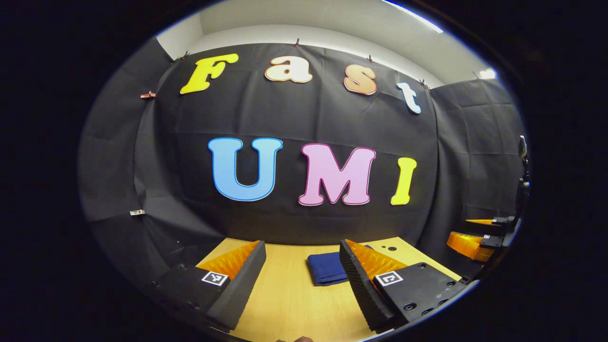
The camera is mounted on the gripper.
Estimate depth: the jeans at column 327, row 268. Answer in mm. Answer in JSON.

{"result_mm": 488}

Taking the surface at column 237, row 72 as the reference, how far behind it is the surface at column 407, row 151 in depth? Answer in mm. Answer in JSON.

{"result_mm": 148}

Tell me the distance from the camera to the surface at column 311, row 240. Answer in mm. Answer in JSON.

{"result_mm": 706}

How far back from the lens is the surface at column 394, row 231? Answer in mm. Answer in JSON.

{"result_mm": 745}

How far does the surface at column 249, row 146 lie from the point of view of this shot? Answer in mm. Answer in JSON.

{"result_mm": 588}

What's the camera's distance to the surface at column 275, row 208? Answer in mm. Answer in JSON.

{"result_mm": 653}

